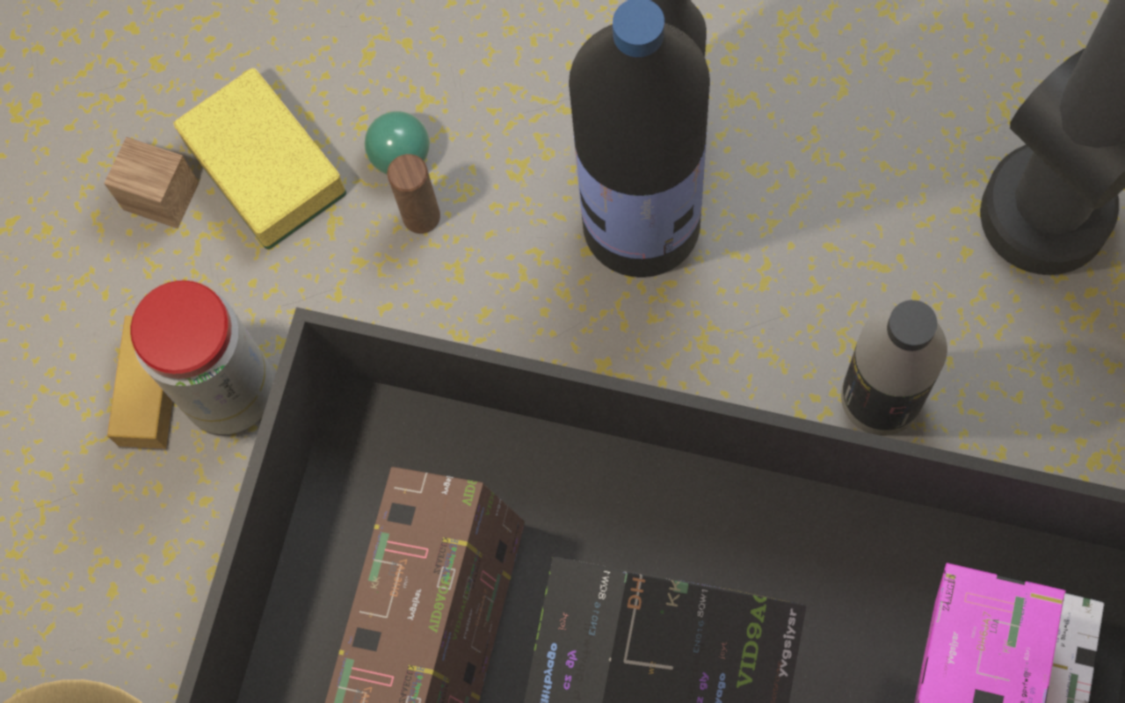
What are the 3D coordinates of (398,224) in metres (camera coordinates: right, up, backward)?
(-0.123, 0.095, -1.348)

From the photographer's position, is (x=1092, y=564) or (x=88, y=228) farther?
(x=88, y=228)

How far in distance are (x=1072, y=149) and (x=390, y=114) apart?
48.8 cm

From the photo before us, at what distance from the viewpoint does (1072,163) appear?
3.801ft

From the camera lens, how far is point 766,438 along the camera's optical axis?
1195 millimetres

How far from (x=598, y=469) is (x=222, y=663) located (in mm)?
293

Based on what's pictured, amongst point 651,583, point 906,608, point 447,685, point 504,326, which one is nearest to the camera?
point 651,583

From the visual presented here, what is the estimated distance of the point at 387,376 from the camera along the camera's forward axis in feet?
4.212

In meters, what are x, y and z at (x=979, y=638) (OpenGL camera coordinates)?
(0.252, -0.173, -1.087)

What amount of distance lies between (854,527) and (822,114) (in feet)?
1.045

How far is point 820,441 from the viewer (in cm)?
117.2

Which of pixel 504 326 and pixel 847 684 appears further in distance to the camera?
pixel 504 326

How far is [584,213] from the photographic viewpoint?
4.177 ft

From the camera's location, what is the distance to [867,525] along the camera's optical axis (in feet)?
4.127

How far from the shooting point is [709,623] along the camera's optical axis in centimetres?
102.9

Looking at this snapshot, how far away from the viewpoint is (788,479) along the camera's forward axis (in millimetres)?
1271

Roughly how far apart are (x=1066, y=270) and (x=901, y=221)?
123 millimetres
